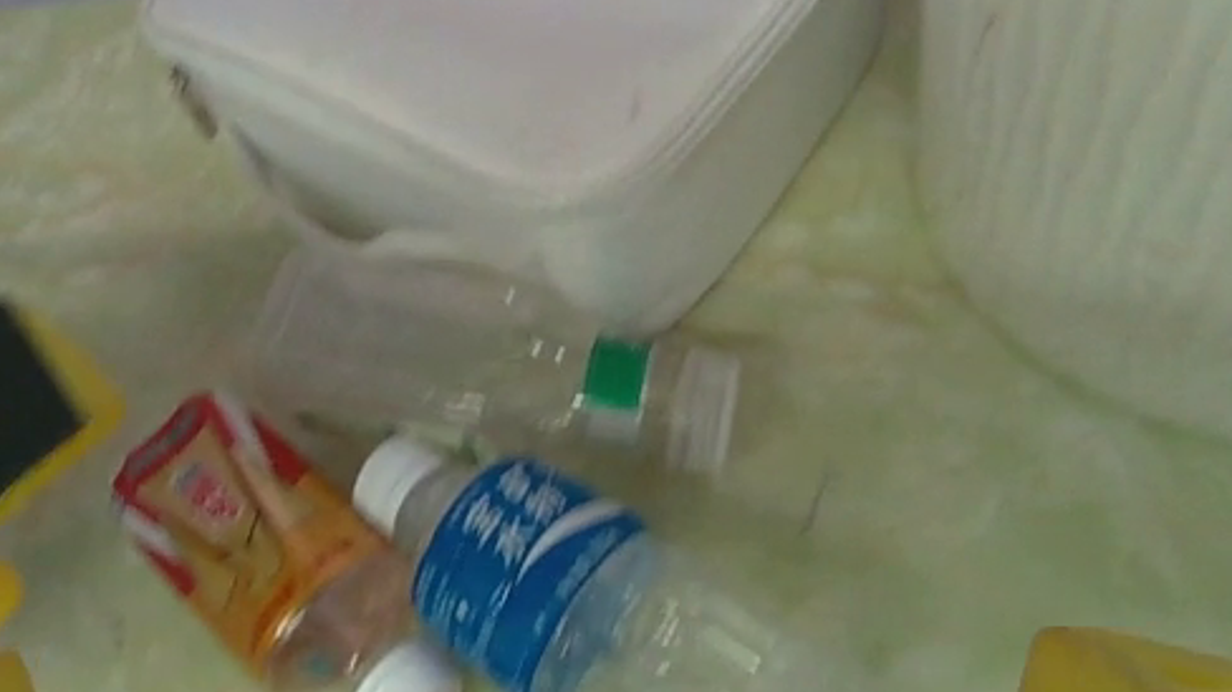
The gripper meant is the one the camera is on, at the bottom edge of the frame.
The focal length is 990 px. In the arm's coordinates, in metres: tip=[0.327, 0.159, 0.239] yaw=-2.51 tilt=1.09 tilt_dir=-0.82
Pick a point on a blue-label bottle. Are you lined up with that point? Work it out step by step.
Blue-label bottle: pixel (576, 620)
Spot straight below the gripper: below the image
Error right in the image ≈ -0.024 m
Error up in the image ≈ 0.066 m
Image right, in the arm's axes = (cos(yaw), sin(yaw)) = (cos(-2.51), sin(-2.51)) = (-0.807, -0.590)
Image up, in the arm's axes = (-sin(yaw), cos(yaw)) = (0.590, -0.807)
Move = error right × image right + error up × image up = -0.024 × (-0.807, -0.590) + 0.066 × (0.590, -0.807) = (0.058, -0.039) m
Target = tip + move = (0.327, 0.159) + (0.058, -0.039) = (0.385, 0.120) m
Length of the move = √(0.058² + (-0.039)²) = 0.070 m
Lined up (within 0.02 m)? 0.070 ≥ 0.02, so no
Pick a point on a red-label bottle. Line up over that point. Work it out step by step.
Red-label bottle: pixel (261, 569)
Spot straight below the gripper: below the image
Error right in the image ≈ -0.117 m
Error up in the image ≈ 0.088 m
Image right, in the arm's axes = (cos(yaw), sin(yaw)) = (cos(-2.51), sin(-2.51)) = (-0.807, -0.590)
Image up, in the arm's axes = (-sin(yaw), cos(yaw)) = (0.590, -0.807)
Move = error right × image right + error up × image up = -0.117 × (-0.807, -0.590) + 0.088 × (0.590, -0.807) = (0.146, -0.002) m
Target = tip + move = (0.327, 0.159) + (0.146, -0.002) = (0.473, 0.157) m
Length of the move = √(0.146² + (-0.002)²) = 0.146 m
Lined up to begin with (within 0.02 m)? 0.146 ≥ 0.02, so no
